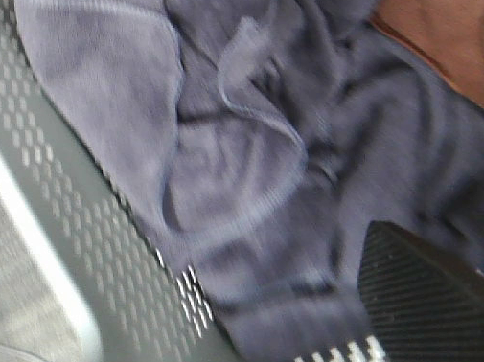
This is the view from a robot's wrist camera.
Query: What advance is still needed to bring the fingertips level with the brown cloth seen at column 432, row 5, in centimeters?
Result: About 14.2 centimeters, forward only.
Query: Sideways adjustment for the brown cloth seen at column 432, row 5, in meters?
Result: Best guess: 0.130 meters right.
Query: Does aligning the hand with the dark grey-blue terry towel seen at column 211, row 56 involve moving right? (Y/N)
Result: Y
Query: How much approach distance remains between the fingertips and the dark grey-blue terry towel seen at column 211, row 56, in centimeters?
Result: The dark grey-blue terry towel seen at column 211, row 56: 19.3 centimeters.
